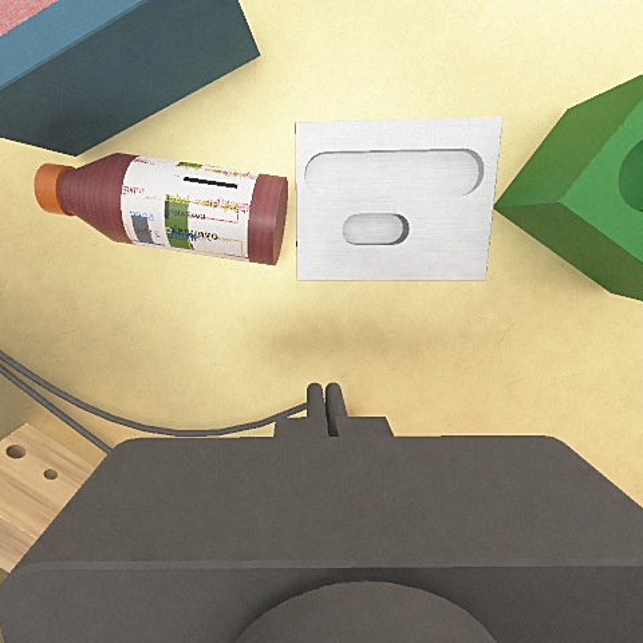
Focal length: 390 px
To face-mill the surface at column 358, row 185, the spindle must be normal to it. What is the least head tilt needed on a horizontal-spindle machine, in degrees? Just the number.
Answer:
90
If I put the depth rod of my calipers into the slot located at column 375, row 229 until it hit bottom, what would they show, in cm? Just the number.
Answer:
2
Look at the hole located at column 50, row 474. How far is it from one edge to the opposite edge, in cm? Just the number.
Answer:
1
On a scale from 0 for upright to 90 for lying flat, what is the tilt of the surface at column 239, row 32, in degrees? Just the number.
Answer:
0
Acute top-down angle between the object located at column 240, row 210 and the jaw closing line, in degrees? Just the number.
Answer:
9
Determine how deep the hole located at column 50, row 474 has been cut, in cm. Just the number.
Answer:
1
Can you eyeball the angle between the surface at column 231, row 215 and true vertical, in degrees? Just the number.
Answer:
89
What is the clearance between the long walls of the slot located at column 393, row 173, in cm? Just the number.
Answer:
3
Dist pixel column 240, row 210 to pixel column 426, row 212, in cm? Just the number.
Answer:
11
